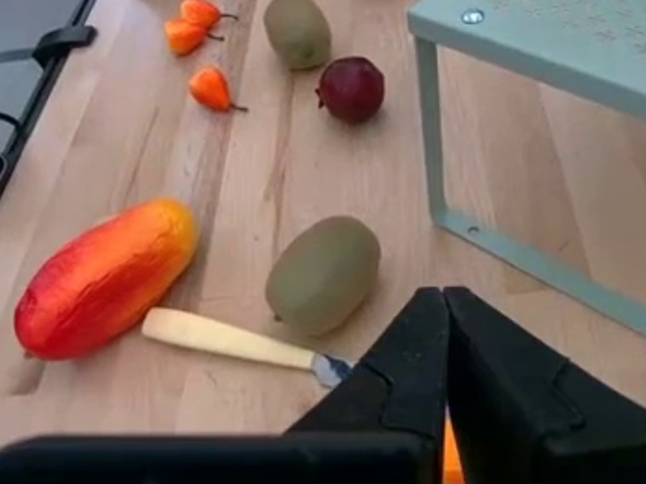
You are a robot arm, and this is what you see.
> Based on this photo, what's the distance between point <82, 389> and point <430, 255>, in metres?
about 0.220 m
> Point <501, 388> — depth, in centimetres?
about 6.8 cm
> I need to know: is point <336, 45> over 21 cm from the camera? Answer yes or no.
yes
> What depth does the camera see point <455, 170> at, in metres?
about 0.397 m
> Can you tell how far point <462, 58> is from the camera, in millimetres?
about 460 mm
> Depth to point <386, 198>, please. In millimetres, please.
about 398 mm
